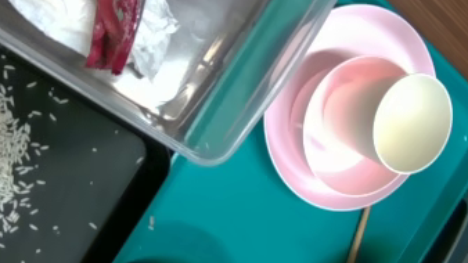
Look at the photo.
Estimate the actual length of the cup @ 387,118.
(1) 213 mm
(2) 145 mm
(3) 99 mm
3
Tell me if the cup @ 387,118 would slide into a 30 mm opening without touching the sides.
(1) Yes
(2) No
2
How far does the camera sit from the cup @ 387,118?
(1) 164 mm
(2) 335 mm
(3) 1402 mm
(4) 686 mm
2
